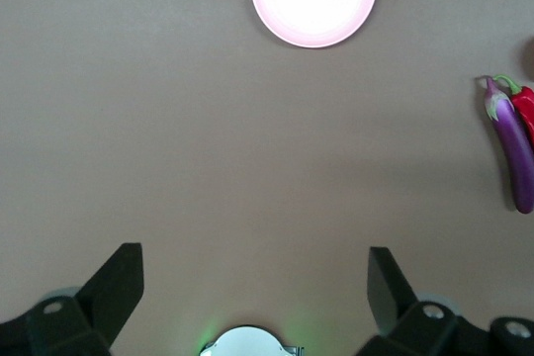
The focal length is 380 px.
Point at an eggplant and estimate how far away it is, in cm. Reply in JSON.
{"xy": [499, 109], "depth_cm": 62.4}
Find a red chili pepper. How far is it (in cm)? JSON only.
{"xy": [526, 102], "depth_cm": 62.0}
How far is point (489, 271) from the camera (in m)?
0.709
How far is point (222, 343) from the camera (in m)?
0.727
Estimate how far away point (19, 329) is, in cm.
10.1
